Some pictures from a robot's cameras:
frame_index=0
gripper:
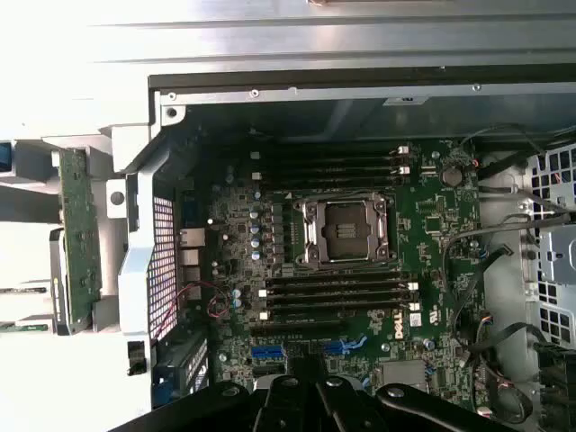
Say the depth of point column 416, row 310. about 36.0 centimetres
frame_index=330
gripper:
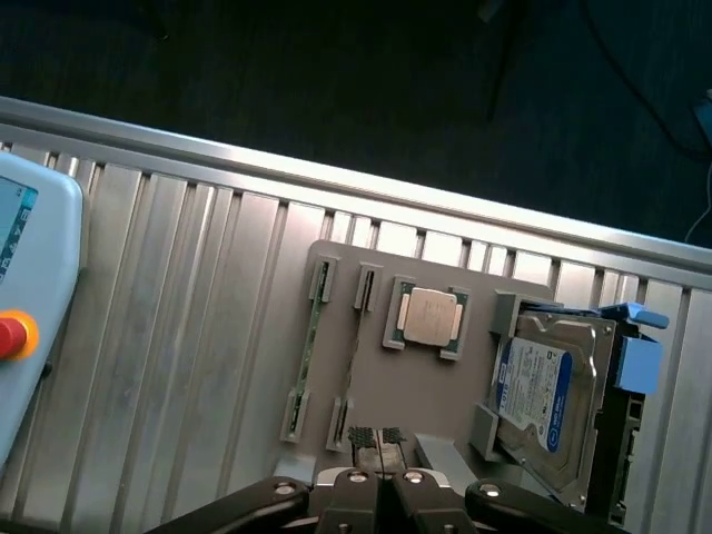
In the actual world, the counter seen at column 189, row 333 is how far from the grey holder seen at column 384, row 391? about 16.8 centimetres
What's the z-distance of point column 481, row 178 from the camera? about 124.1 centimetres
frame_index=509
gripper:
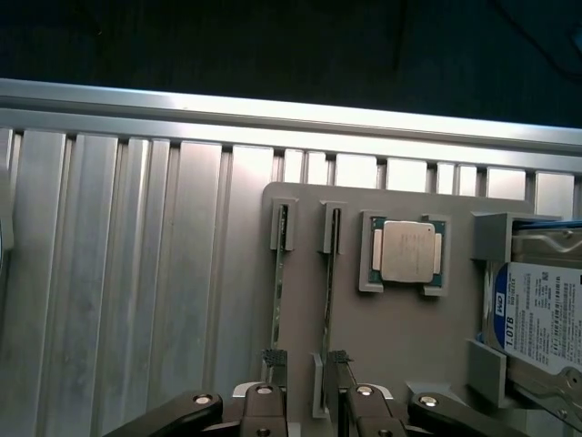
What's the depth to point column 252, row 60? about 113.3 centimetres
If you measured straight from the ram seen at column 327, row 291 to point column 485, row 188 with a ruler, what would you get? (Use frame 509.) about 15.1 centimetres
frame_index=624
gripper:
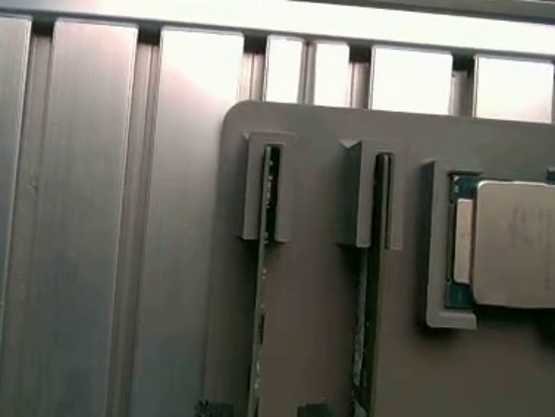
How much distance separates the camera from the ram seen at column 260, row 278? about 18.2 centimetres
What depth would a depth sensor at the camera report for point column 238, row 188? about 20.9 centimetres
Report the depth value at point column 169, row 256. about 20.9 centimetres
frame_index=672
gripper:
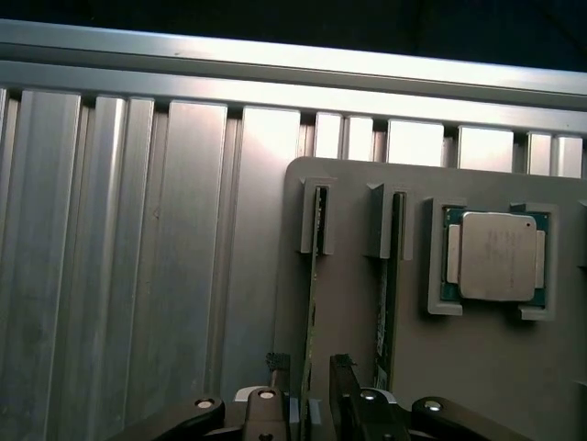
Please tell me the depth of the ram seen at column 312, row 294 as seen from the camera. about 16.4 centimetres
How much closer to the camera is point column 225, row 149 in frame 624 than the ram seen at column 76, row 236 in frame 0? 10.0 centimetres
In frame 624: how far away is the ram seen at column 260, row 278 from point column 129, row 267 about 5.5 centimetres
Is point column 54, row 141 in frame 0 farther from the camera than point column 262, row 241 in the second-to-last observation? yes
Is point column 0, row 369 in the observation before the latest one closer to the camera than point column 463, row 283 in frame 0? yes
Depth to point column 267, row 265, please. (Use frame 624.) about 20.7 centimetres
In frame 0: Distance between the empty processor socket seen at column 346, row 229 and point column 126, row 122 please about 22.7 centimetres
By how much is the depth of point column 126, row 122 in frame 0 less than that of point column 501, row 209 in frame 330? 16.7 centimetres
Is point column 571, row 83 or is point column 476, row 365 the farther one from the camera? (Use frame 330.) point column 571, row 83
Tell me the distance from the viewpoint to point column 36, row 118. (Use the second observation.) about 36.4 centimetres
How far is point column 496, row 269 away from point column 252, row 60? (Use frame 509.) about 107.4 centimetres
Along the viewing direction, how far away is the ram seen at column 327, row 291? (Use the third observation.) about 25.0 centimetres
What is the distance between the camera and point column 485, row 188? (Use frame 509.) about 28.1 centimetres
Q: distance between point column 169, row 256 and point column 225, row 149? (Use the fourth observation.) about 4.4 centimetres
